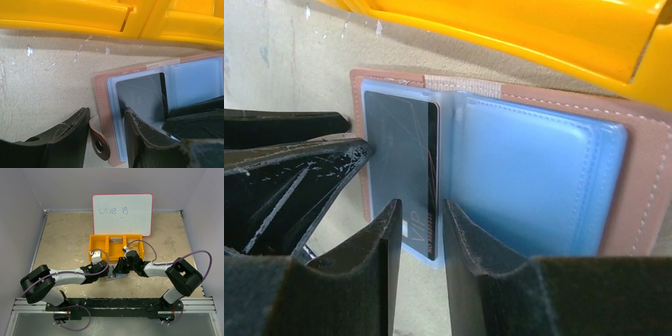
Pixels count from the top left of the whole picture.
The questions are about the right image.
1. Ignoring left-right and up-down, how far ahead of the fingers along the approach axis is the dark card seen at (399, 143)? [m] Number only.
0.030
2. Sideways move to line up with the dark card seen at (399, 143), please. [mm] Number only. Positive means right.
-12
